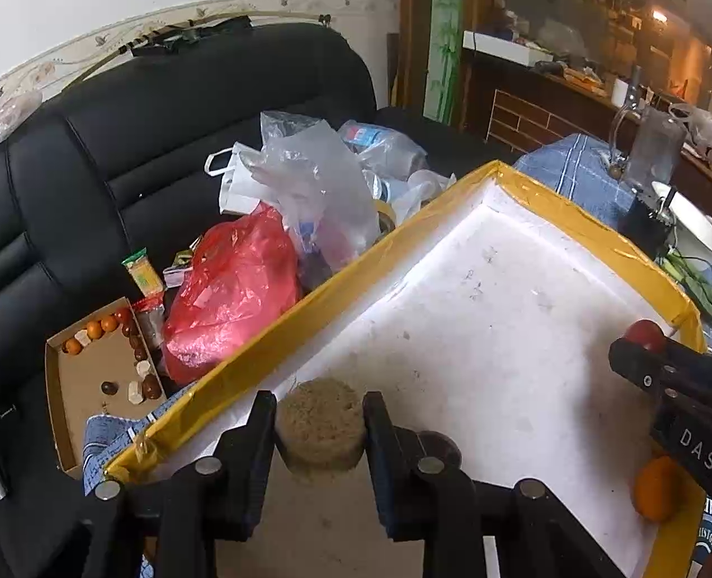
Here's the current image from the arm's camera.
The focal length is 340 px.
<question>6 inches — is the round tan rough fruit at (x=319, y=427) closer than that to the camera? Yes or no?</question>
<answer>yes</answer>
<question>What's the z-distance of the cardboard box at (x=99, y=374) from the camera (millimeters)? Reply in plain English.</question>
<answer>Measured from the camera, the cardboard box at (x=99, y=374) is 440 millimeters away.</answer>
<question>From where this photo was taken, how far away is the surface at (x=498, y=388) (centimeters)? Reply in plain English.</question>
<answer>The surface at (x=498, y=388) is at a depth of 15.2 centimeters.</answer>
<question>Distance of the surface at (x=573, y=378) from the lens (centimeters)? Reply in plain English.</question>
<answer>In camera coordinates, the surface at (x=573, y=378) has a depth of 16.0 centimeters.</answer>
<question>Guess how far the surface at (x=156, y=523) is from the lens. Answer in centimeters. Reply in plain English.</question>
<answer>The camera sees the surface at (x=156, y=523) at a depth of 5.4 centimeters.</answer>
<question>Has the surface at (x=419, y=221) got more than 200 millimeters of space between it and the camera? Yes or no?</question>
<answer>no</answer>
